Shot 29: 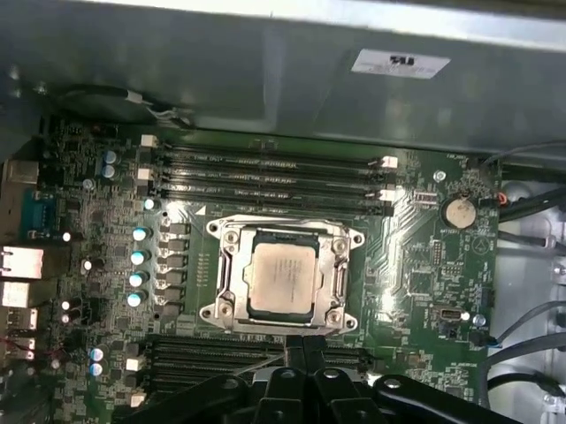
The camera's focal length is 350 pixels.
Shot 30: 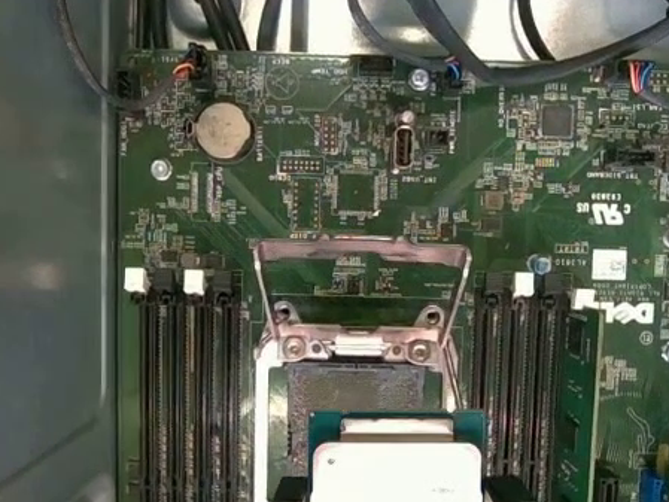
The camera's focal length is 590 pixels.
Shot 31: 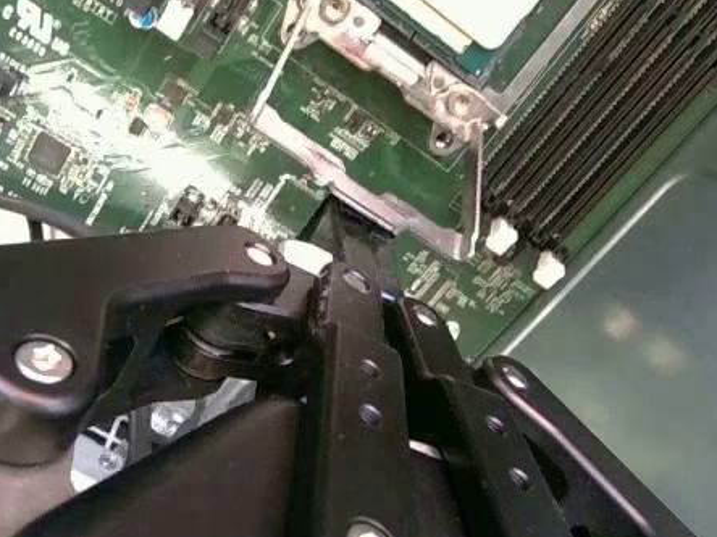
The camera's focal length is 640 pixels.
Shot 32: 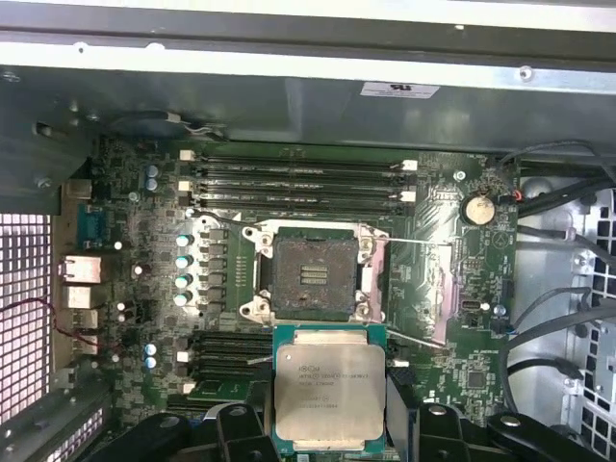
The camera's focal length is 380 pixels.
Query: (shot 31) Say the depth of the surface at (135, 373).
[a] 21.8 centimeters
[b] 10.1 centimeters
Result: b
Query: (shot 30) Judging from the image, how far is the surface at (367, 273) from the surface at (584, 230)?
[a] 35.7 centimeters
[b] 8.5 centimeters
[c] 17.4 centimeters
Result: b
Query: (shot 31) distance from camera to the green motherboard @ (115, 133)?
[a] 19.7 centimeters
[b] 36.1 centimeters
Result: a
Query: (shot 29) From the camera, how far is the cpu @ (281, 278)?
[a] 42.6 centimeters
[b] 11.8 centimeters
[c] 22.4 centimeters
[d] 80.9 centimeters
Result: c
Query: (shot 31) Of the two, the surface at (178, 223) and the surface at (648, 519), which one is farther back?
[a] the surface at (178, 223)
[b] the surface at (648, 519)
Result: a
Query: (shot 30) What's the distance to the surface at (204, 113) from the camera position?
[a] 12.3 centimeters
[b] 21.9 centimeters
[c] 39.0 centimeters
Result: b
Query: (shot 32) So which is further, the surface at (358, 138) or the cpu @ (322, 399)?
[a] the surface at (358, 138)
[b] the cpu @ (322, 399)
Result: a
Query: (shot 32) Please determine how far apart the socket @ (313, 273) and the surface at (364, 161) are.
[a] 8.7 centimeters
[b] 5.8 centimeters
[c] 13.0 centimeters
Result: a
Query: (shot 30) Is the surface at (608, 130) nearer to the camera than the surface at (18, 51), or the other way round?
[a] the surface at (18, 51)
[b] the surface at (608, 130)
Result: a
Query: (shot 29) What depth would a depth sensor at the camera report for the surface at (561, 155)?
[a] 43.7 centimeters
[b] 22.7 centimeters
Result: b
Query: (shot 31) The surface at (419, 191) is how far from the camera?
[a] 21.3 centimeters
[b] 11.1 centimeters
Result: a
